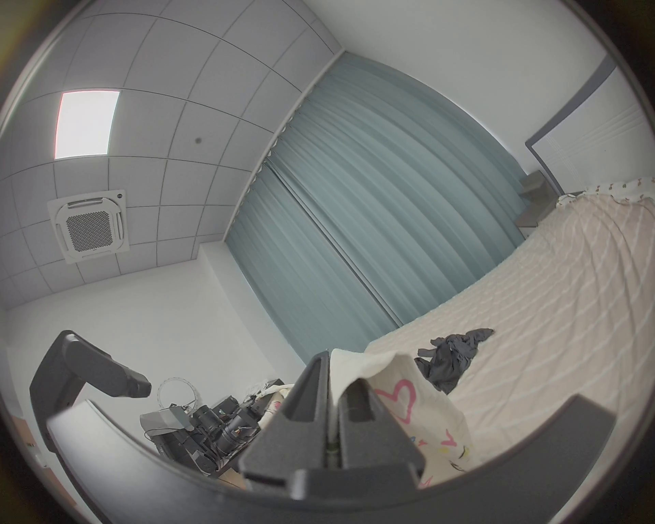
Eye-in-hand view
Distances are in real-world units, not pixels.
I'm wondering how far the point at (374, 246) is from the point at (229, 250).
2.517 metres
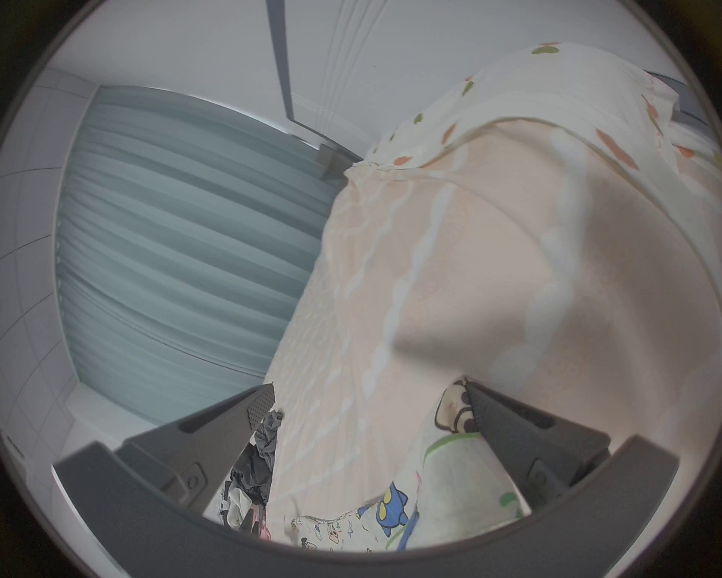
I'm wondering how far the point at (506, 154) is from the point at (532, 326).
0.078 metres
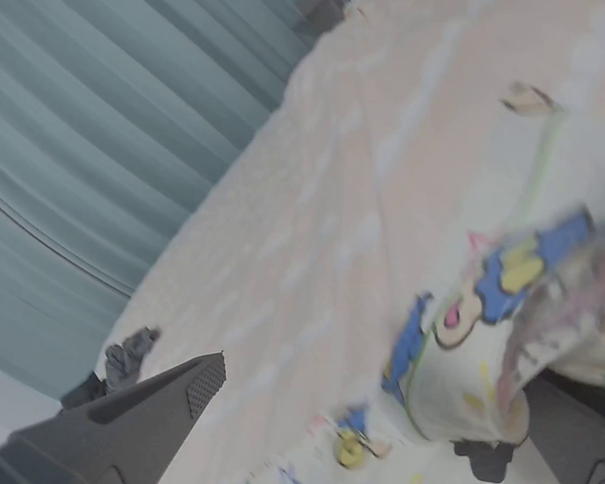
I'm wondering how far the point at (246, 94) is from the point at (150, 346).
1.049 metres
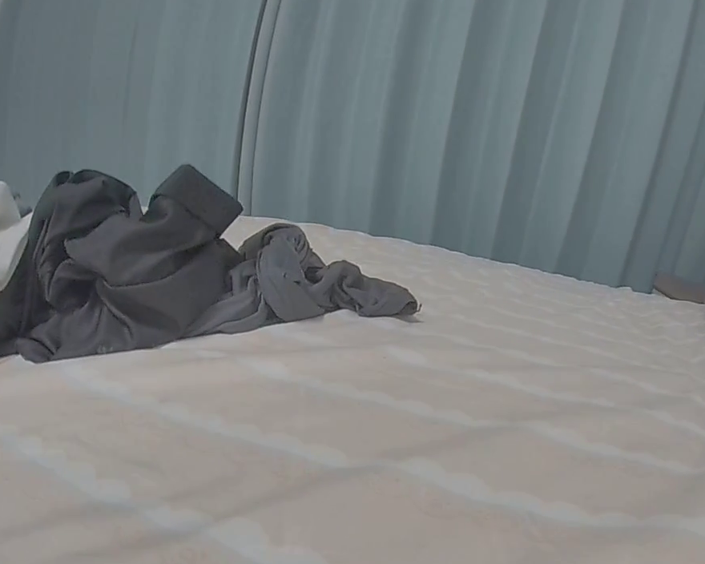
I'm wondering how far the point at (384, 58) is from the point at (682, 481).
1.323 metres
